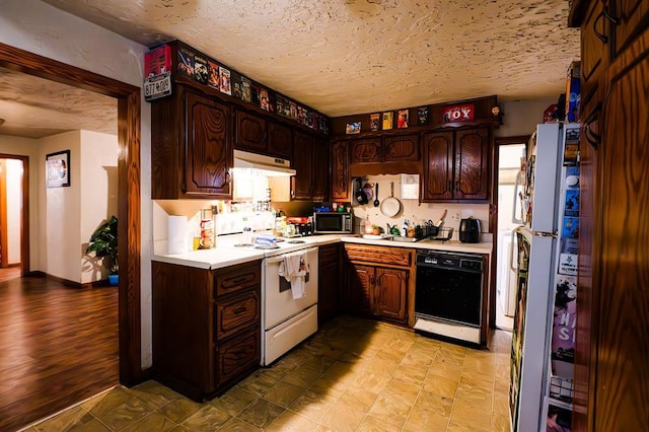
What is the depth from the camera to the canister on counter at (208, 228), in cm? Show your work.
Edges: (207, 208), (207, 249)
Actual span across the view ≈ 35.7 cm
Span in the image = 249 - 208 = 41 px
Focal length ≈ 310 px
Depth = focal length · actual span / span in the image = 310 · 35.7 / 41 = 269.9 cm
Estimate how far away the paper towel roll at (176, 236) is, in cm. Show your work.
Edges: (177, 215), (177, 254)
Actual span across the view ≈ 30.0 cm
Span in the image = 254 - 215 = 39 px
Depth = focal length · actual span / span in the image = 310 · 30.0 / 39 = 238.5 cm
